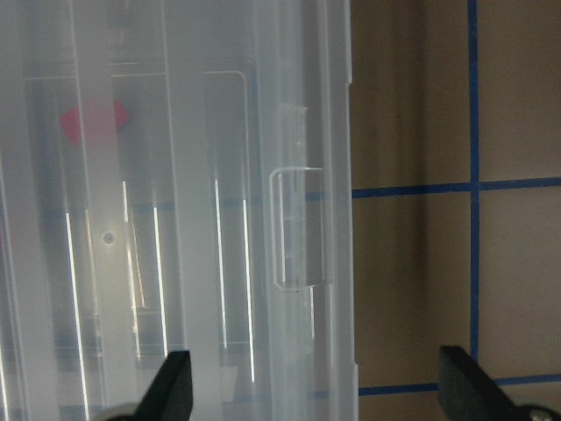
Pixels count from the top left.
Where along the depth axis is the point at <374, 51>, counting from the camera? Tell me briefly.
The point at <374, 51> sits about 44.4cm away.
How far is the point at <511, 149> from me, looking through this camera? Tell me briefly.
Estimated at 45.9cm.
What's the depth of the point at <500, 130> in this frame? Tell me briefly.
Close to 45.6cm.
Is the point at <458, 316> at less than 30cm from the camera? True or false?
False
